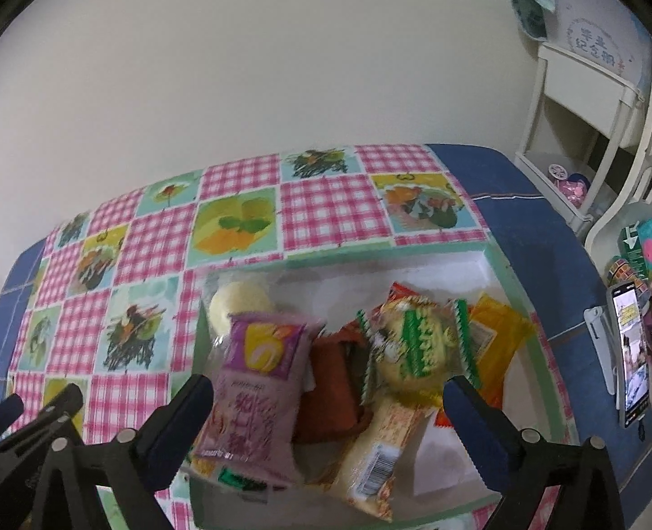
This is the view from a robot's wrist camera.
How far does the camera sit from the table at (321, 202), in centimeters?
About 34.2 cm from the camera.
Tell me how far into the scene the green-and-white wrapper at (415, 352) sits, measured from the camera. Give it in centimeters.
Approximately 15.2 cm.
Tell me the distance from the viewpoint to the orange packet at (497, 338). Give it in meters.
I'd estimate 0.161 m.
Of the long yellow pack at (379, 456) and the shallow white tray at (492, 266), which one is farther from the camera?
Looks like the shallow white tray.
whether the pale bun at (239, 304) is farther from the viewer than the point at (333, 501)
Yes
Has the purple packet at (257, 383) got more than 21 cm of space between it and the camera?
No
